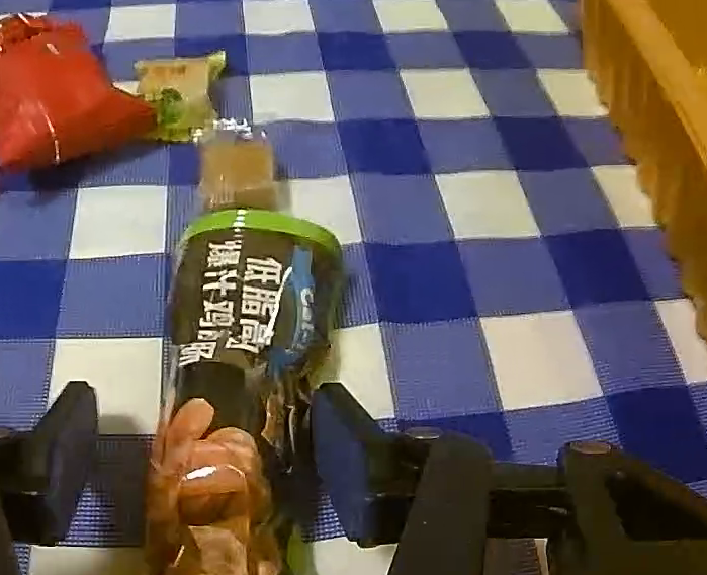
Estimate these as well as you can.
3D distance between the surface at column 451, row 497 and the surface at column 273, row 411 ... 6 cm
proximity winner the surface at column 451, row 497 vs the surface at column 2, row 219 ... the surface at column 451, row 497
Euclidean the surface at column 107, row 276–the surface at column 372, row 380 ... 8 cm
